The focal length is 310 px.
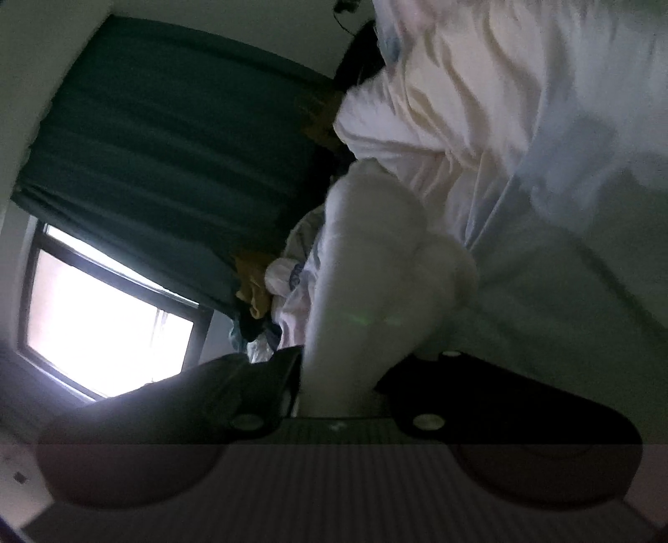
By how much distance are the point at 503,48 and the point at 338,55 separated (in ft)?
5.82

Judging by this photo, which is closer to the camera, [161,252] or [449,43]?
[449,43]

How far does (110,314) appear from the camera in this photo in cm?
157.9

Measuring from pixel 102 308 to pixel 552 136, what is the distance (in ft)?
7.27

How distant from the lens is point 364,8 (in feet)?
3.84

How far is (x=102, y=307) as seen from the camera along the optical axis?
1561 mm

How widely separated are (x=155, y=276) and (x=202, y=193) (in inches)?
19.07

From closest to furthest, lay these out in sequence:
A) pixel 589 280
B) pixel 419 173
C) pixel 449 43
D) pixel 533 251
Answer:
pixel 589 280
pixel 533 251
pixel 449 43
pixel 419 173

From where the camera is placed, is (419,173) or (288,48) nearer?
(419,173)

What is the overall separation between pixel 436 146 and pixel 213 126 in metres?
1.57

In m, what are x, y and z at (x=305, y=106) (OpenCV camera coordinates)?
(-0.217, -0.968, 1.703)

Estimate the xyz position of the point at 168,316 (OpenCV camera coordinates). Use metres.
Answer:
(-1.063, 0.307, 1.686)

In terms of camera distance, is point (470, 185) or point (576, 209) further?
point (470, 185)

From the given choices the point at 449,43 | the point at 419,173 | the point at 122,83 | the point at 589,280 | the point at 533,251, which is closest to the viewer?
the point at 589,280

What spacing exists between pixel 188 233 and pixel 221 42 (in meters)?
1.32

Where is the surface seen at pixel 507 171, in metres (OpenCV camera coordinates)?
(0.146, -0.083, 0.237)

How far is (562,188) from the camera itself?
17.0cm

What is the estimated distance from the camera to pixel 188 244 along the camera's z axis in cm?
137.5

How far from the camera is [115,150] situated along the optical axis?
1306mm

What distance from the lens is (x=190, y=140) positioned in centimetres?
146.2

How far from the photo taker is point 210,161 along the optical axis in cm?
149.3

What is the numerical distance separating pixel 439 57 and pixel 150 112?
179.5 centimetres

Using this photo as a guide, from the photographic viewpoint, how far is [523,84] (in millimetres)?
181
